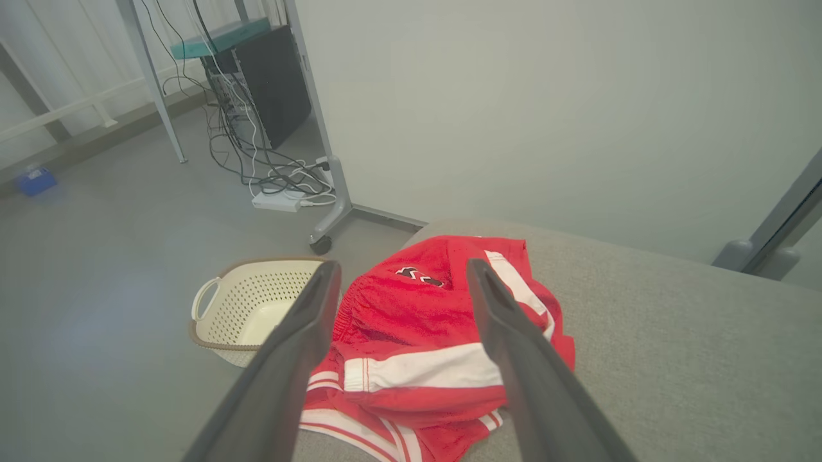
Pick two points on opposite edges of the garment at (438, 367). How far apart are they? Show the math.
True size ≈ 16.4 cm
Edge pixels: (365, 275), (490, 431)
Size in the image = √((490 − 365)² + (431 − 275)²) = 200 px
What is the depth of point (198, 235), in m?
1.07
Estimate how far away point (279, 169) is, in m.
1.37
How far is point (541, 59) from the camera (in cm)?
52.3
